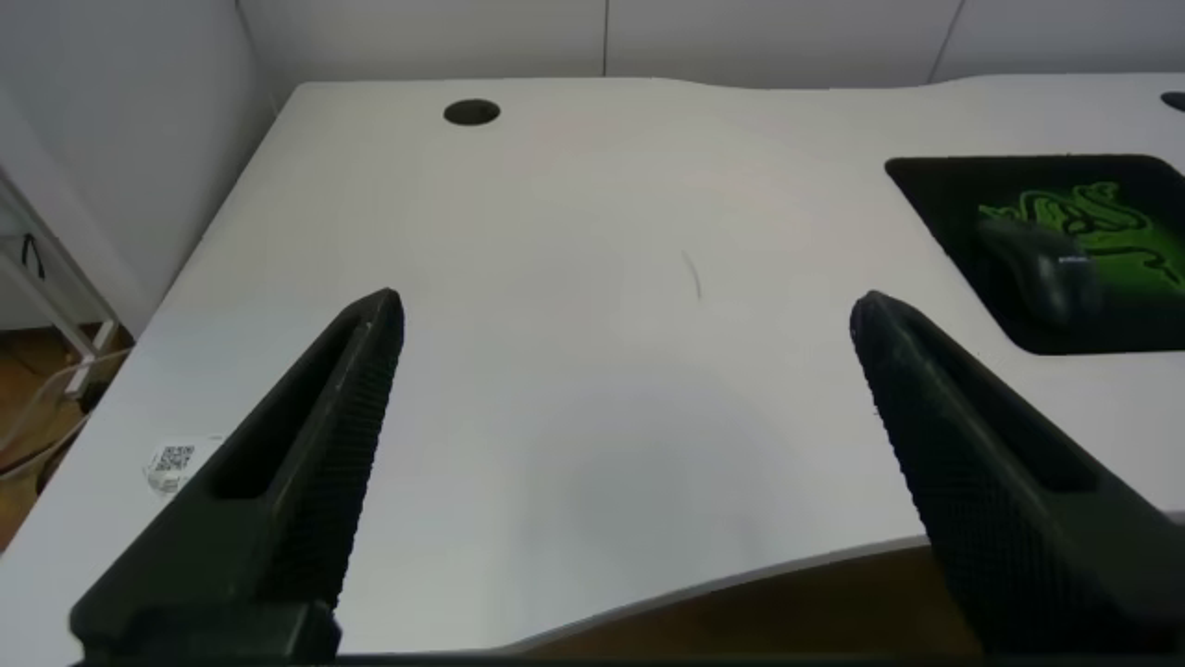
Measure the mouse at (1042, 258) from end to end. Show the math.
Real size ≈ 8.8 cm
Edges: (1015, 220), (1086, 320)
Size in the image = √((1086 − 1015)² + (320 − 220)²) = 123 px
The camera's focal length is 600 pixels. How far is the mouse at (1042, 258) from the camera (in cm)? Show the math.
Distance = focal length × real size ÷ size in the image = 600 × 8.8 ÷ 123 = 42.9 cm
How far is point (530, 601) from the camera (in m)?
0.282
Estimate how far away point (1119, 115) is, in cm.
64.2
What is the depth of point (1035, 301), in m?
0.422
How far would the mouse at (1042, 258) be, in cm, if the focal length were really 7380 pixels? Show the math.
Distance = focal length × real size ÷ size in the image = 7380 × 8.8 ÷ 123 = 528.0 cm
